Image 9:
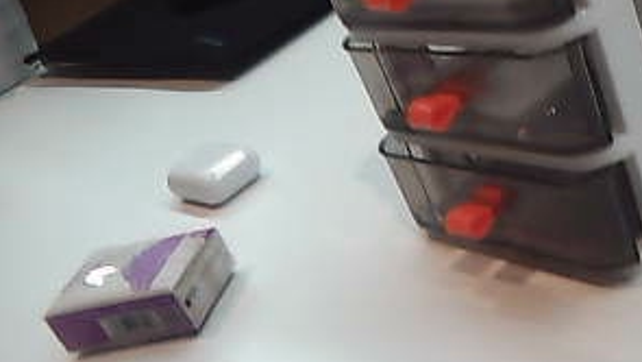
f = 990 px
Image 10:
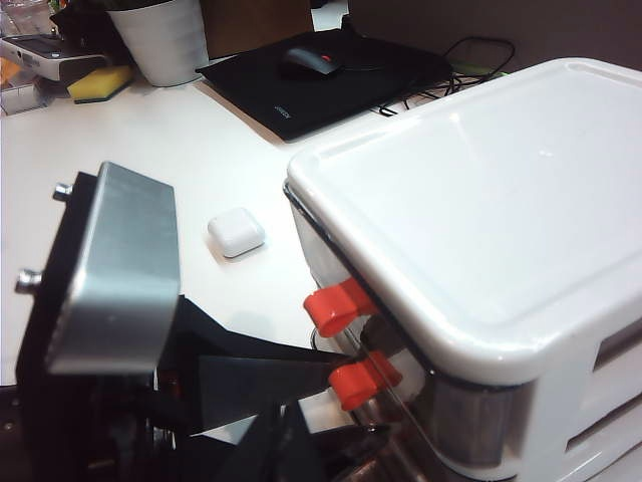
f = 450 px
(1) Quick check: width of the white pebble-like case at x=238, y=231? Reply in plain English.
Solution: 0.042 m
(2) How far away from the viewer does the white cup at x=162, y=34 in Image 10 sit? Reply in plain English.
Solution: Looks like 0.787 m.
